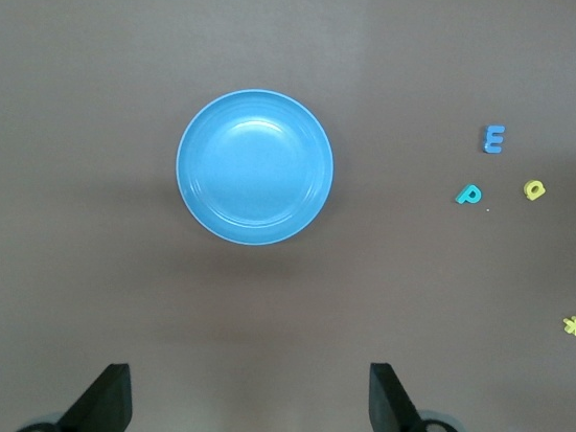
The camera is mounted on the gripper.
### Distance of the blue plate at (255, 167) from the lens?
Depth: 53.0 centimeters.

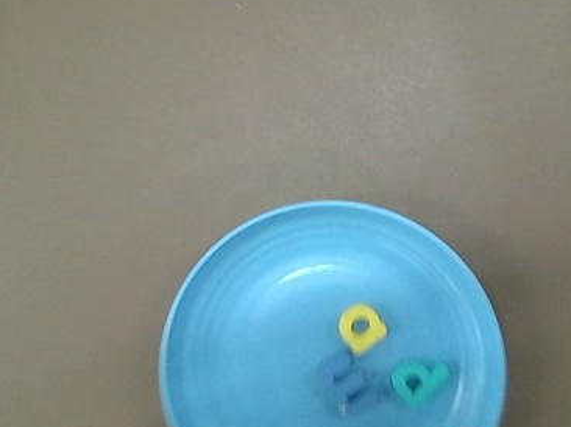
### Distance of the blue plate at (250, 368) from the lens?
Depth: 36.9 centimeters.

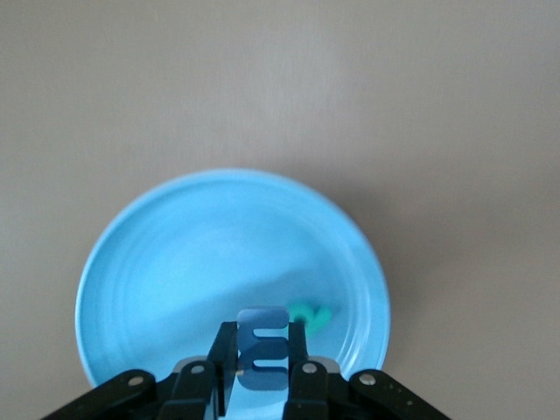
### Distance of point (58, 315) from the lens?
Depth: 23.4 centimeters.

